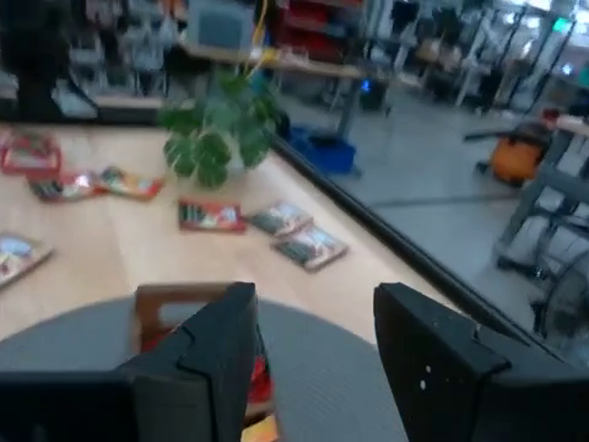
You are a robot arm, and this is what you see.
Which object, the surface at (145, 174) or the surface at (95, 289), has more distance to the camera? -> The surface at (145, 174)
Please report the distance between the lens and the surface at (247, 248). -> 42.3 centimeters
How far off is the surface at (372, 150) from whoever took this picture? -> 375.6 centimeters
